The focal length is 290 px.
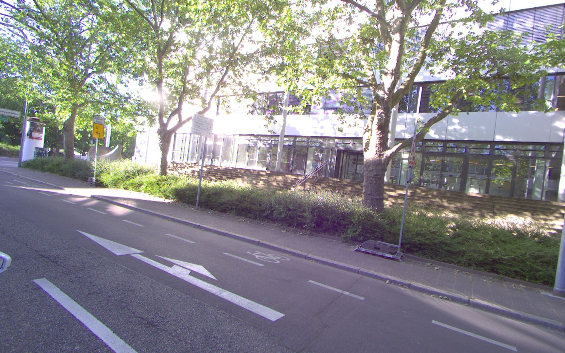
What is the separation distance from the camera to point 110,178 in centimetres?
1464

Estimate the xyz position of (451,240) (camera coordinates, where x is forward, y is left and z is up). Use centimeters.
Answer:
(765, -442, -141)

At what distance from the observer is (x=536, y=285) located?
6.10m

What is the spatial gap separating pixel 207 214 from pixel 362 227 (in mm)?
5709

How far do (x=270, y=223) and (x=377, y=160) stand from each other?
13.0 ft

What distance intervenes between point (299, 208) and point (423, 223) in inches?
145

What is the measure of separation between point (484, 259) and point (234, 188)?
30.6ft

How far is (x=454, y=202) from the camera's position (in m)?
13.7

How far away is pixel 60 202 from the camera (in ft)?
32.0

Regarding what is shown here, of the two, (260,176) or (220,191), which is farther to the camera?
(260,176)

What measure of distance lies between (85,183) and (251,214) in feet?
37.6

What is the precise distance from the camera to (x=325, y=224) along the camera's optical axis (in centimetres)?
874

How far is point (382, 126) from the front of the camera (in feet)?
28.1

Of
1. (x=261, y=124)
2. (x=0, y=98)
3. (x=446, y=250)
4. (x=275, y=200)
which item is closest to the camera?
(x=446, y=250)

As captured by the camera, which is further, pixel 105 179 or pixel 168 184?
pixel 105 179

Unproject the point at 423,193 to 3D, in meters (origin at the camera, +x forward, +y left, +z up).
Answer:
(14.68, -7.07, -0.46)

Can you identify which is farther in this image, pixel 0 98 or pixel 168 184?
pixel 0 98

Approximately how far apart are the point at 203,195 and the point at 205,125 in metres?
2.70

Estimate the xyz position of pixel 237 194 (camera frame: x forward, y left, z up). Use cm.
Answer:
(1128, 178, -37)

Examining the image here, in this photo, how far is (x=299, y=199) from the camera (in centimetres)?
1003

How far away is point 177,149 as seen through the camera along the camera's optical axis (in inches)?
1313

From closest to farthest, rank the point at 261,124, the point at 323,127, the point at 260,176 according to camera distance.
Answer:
the point at 260,176 < the point at 323,127 < the point at 261,124

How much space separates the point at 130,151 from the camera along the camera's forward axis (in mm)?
52785
